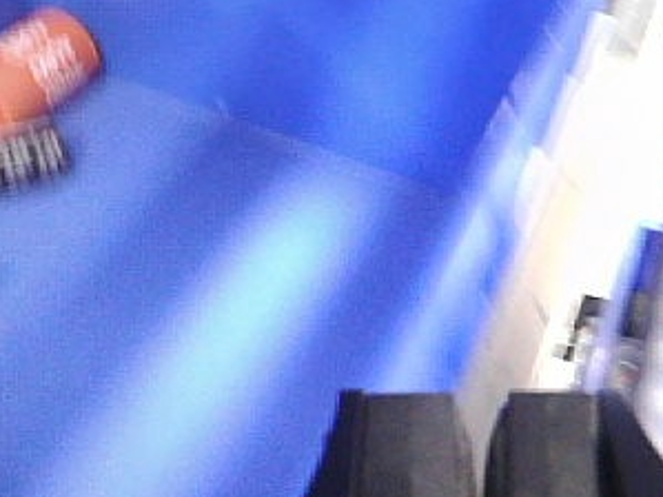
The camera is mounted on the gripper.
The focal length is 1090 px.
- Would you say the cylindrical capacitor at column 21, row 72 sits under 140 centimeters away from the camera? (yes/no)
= Yes.
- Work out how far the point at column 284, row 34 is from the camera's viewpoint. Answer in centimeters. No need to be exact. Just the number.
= 59
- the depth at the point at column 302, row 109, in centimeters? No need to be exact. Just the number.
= 60
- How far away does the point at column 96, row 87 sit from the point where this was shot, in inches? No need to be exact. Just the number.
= 24
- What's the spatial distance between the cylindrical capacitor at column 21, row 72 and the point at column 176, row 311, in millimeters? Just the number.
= 168
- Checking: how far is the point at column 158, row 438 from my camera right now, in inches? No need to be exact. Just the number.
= 19
